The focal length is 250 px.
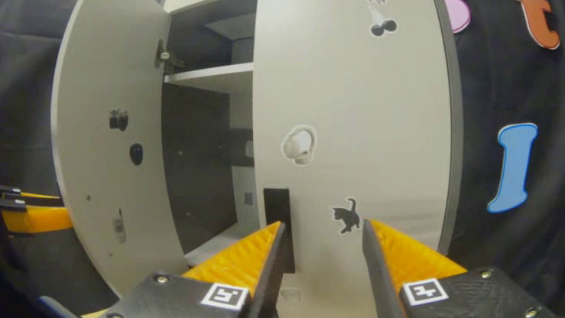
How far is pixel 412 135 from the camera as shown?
0.268 m

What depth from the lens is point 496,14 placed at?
0.369m

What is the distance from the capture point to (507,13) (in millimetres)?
350

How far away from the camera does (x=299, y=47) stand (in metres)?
0.286

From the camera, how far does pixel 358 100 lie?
0.277m

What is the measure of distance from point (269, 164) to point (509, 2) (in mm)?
822

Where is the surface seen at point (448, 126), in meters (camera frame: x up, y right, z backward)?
(0.040, 0.205, -0.254)

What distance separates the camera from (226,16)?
17.36 inches

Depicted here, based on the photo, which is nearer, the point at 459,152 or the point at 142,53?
the point at 459,152

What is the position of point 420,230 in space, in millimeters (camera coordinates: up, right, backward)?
(-119, 182, -288)

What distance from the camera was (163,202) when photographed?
448 millimetres

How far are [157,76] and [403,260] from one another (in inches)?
18.97

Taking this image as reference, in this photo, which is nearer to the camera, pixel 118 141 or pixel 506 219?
pixel 118 141

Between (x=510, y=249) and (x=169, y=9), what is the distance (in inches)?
49.26

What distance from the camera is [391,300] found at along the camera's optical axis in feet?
0.228

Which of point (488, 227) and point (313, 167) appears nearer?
point (313, 167)

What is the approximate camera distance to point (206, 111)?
1.920 ft

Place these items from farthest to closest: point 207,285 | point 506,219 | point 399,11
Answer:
point 506,219 → point 399,11 → point 207,285

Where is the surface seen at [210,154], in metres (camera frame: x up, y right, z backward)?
(0.008, -0.184, -0.615)

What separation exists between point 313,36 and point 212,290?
314 mm

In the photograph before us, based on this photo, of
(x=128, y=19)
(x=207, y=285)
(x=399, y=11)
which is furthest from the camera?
(x=128, y=19)

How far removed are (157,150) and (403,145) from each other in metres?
0.415

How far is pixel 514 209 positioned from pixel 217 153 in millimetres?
908
